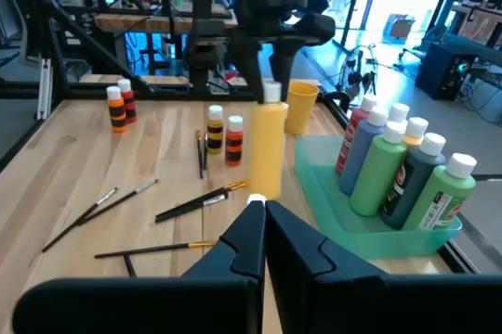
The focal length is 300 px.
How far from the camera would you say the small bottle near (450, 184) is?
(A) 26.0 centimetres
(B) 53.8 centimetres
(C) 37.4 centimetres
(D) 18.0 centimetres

(C) 37.4 centimetres

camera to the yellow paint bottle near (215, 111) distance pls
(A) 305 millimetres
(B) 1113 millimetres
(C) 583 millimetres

(C) 583 millimetres

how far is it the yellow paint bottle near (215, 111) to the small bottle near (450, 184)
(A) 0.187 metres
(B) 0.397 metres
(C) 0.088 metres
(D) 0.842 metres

(B) 0.397 metres

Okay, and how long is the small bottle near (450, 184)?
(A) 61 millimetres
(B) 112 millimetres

(B) 112 millimetres

